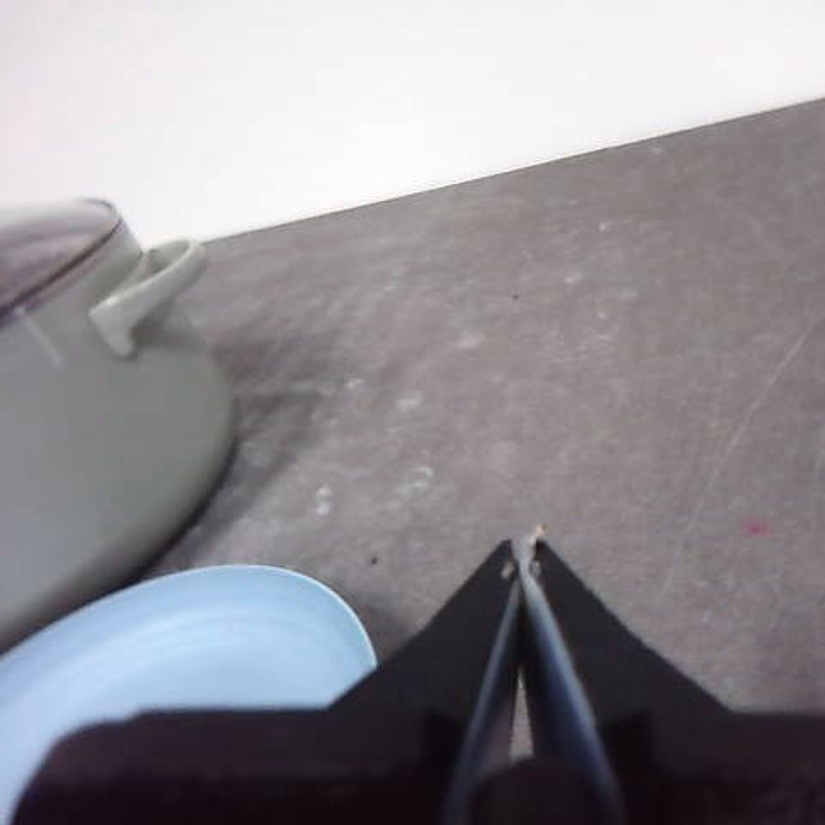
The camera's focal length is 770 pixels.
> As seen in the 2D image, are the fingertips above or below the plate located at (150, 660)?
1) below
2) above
2
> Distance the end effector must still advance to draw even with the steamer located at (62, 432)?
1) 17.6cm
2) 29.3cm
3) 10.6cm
1
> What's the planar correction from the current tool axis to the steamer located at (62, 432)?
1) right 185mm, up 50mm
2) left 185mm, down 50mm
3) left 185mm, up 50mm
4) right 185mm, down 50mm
2
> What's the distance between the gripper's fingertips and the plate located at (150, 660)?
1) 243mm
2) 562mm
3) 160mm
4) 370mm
1
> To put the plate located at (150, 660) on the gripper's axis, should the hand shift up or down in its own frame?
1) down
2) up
1
